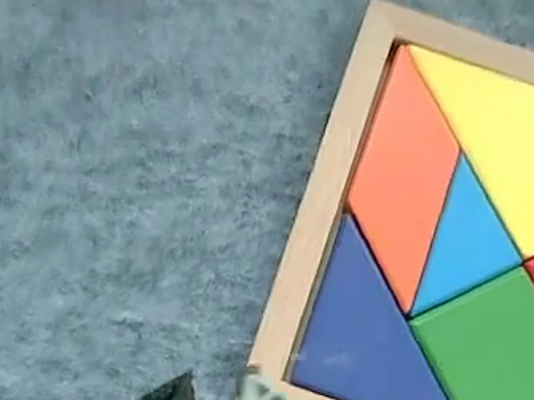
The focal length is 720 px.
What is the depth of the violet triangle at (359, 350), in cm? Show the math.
Actual span ≈ 3.3 cm
Edges: (298, 383), (407, 326)
Span in pixels = sqrt((407 - 298)^2 + (383 - 326)^2) = 123 px
Depth = focal length * actual span / span in pixels = 720 * 3.3 / 123 = 19.3 cm
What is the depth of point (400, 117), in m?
0.200
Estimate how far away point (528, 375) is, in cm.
18.8
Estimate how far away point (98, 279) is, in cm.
19.8
